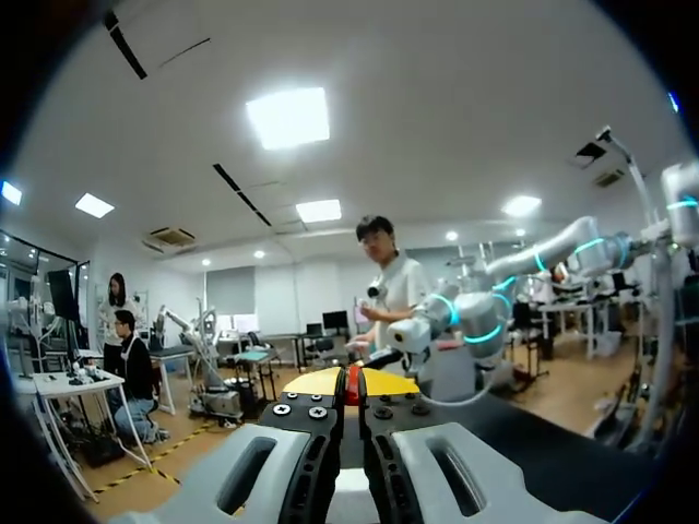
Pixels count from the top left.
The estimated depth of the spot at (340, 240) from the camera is 14.6 ft.
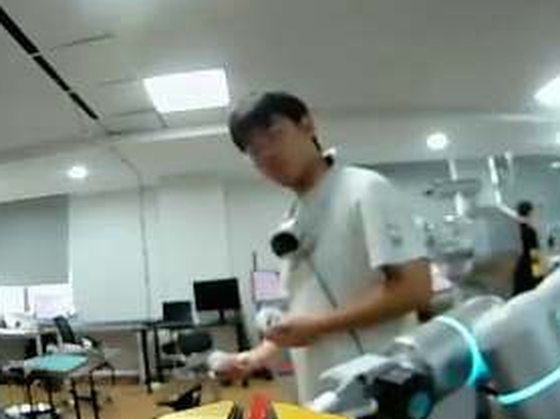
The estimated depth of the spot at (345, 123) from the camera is 13.5 ft.
